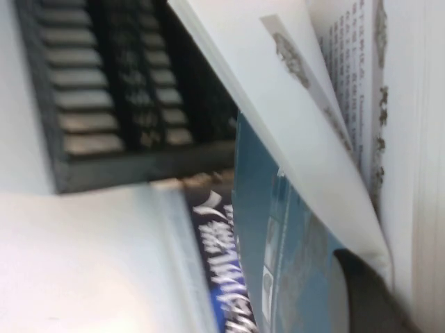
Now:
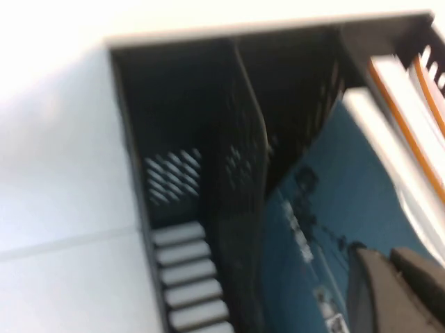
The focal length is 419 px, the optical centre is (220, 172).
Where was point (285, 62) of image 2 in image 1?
out of view
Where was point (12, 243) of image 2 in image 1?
out of view
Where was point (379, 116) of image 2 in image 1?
out of view
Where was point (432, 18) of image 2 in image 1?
out of view
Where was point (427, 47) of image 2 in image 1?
out of view
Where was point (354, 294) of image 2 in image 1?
on the gripper
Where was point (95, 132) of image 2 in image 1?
out of view
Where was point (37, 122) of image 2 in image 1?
out of view
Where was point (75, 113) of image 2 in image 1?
out of view
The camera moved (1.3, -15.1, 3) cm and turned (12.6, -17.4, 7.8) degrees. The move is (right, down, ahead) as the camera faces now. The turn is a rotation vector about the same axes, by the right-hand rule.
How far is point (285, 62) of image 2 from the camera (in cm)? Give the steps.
In image 1: out of view, so can't triangulate
Estimated depth: about 34.3 cm
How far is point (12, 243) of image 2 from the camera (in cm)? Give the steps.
In image 1: out of view, so can't triangulate
Estimated depth: about 50.3 cm
